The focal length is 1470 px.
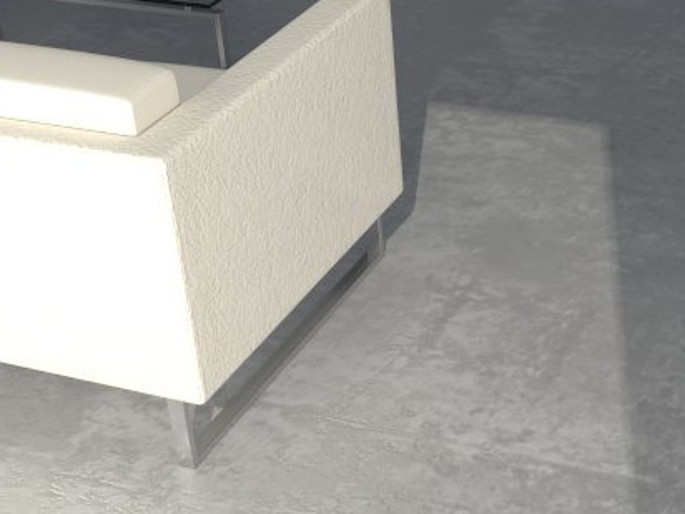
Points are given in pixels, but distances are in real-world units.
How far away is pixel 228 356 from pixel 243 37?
197 centimetres

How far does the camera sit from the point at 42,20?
4.50 metres

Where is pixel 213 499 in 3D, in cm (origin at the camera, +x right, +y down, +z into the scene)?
(-21, 40, 244)

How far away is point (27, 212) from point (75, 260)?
0.34 feet

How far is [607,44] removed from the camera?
4024 millimetres

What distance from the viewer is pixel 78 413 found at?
8.83 ft

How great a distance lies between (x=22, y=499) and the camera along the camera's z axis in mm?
2483

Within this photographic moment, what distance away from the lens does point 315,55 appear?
2.57 m

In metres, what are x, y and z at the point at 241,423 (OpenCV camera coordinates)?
(-0.18, 0.30, 2.62)

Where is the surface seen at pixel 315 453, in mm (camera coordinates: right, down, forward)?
(-47, 337, 2524)

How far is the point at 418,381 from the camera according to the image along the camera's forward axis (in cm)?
269

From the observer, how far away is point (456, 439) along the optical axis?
2520 millimetres

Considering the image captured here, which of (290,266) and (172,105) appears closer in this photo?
(172,105)

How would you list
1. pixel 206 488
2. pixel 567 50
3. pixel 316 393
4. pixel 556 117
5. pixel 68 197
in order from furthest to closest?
pixel 567 50, pixel 556 117, pixel 316 393, pixel 206 488, pixel 68 197

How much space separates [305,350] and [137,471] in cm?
44

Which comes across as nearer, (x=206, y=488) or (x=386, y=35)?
(x=206, y=488)

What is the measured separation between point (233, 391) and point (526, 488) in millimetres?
609

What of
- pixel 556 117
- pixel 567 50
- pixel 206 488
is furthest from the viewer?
pixel 567 50

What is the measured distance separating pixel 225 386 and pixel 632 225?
3.21ft

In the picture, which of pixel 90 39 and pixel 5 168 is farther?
pixel 90 39

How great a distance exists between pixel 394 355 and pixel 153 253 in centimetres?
64

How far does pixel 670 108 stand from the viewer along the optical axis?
363cm

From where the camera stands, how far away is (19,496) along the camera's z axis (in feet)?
8.18
